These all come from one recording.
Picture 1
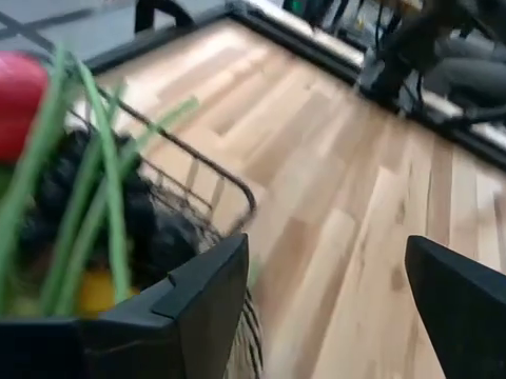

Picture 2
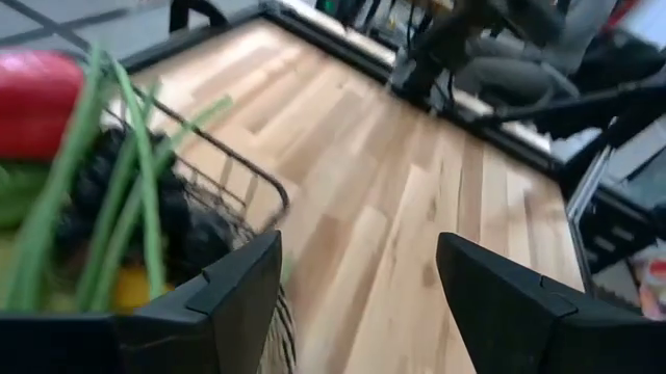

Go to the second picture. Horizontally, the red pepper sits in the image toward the left.
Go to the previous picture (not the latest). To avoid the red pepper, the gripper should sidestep right.
